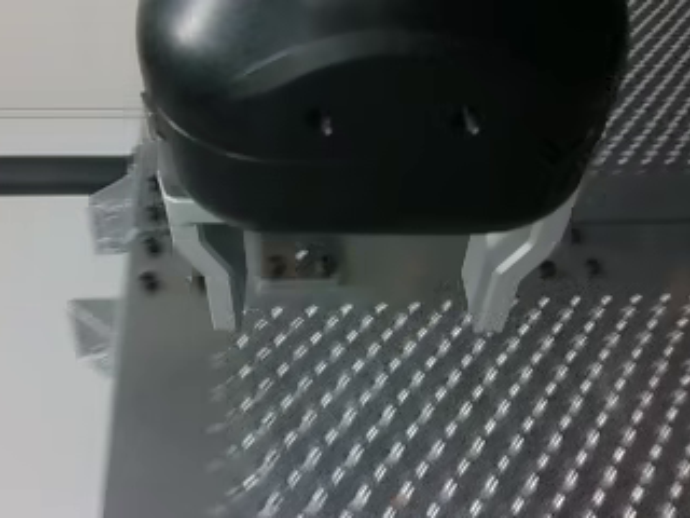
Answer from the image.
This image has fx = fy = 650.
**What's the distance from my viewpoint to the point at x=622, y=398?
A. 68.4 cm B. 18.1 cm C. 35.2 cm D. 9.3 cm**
C

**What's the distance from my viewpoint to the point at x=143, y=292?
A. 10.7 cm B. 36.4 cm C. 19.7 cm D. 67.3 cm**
B

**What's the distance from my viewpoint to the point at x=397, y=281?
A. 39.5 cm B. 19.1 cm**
A

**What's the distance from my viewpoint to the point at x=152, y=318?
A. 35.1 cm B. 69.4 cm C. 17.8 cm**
A

